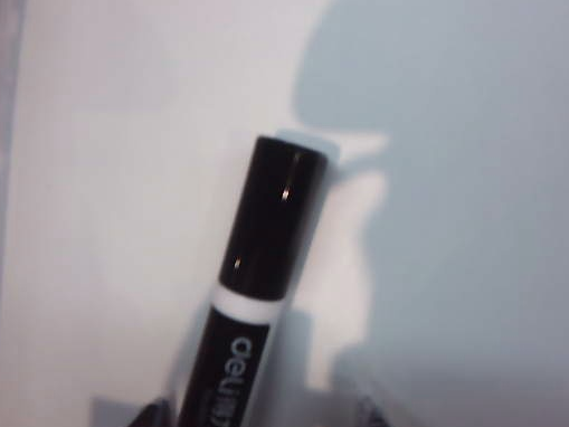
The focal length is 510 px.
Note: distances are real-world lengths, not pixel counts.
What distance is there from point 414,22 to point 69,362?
0.379 feet

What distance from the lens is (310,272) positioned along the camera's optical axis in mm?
110

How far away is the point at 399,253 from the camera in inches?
4.04

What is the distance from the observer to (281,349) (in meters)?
0.113

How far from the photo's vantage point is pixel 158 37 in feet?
0.388

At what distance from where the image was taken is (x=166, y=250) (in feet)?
0.399

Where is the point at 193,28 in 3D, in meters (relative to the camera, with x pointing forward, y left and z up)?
(0.115, 0.020, 0.041)

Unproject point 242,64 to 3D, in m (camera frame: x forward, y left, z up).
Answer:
(0.111, 0.009, 0.033)

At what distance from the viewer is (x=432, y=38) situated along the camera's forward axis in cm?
9.7

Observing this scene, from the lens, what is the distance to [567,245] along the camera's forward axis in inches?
3.61

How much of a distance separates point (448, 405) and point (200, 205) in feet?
0.223

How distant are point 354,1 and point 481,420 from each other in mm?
87

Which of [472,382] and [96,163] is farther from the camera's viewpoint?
[96,163]

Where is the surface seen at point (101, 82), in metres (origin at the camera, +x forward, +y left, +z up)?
(0.124, 0.044, 0.031)

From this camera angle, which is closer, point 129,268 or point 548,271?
point 548,271

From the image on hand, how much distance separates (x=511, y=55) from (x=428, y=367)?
0.205ft

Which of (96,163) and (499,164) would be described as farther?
(96,163)

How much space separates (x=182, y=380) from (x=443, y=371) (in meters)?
0.060

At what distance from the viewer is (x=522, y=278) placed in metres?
0.095

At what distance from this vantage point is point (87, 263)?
130mm
